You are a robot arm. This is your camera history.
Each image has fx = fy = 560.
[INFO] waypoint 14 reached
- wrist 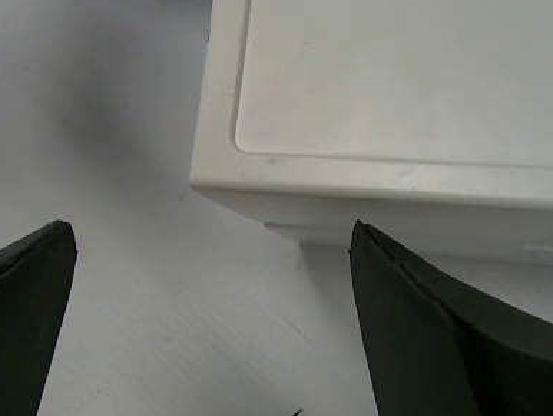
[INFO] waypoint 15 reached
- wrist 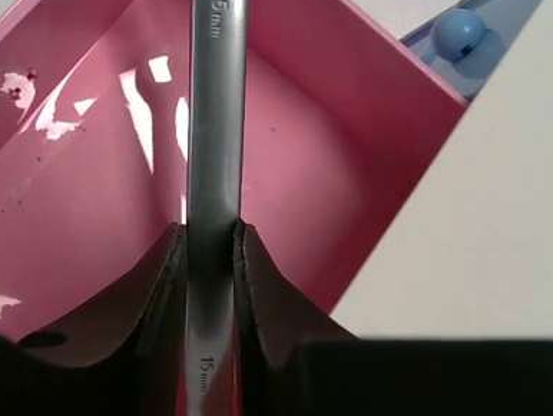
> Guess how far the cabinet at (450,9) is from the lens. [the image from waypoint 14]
0.14 meters
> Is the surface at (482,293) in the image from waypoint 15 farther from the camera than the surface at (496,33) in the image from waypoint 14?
yes
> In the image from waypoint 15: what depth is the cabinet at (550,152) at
0.17 meters
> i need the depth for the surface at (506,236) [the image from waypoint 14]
0.18 meters
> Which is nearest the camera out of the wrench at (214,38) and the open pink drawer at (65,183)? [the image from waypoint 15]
the wrench
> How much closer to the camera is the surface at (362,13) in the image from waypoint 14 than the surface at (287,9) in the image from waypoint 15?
0.04 meters
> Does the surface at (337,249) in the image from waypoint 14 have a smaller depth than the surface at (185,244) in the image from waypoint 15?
no
